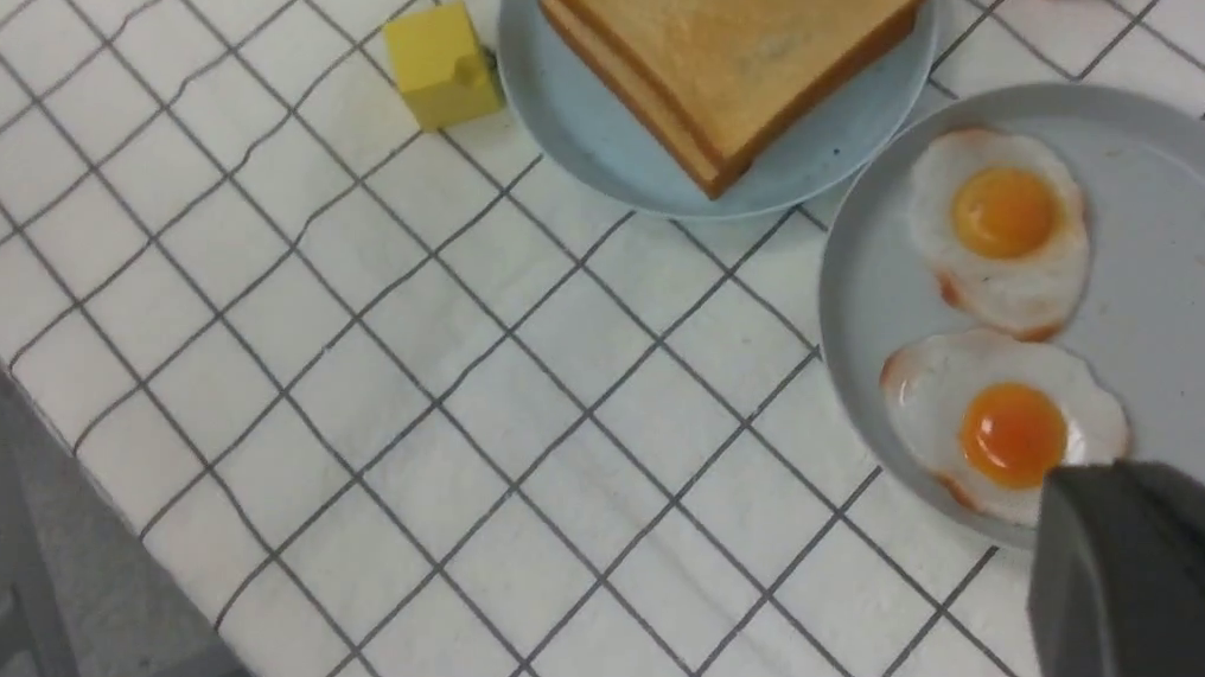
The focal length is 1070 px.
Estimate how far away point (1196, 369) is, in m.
0.408
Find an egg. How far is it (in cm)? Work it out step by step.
Location: (1002, 412)
Opposite edges: (925, 468), (1071, 355)
Apparent size = √((1071 − 925)² + (468 − 355)²) = 185 px
Actual size ≈ 7.1 cm
Distance = focal length × actual size ÷ apparent size = 1070 × 7.1 ÷ 185 = 41.1 cm
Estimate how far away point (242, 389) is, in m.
0.441
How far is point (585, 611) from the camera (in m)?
0.398
